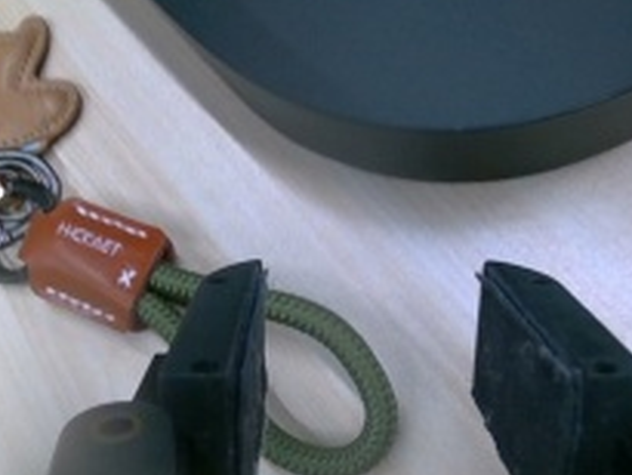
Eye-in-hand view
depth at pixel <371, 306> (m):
0.15
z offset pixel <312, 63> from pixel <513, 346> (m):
0.08
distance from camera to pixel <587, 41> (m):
0.15
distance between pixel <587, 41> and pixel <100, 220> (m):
0.12
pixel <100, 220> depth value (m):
0.16
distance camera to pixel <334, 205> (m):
0.16
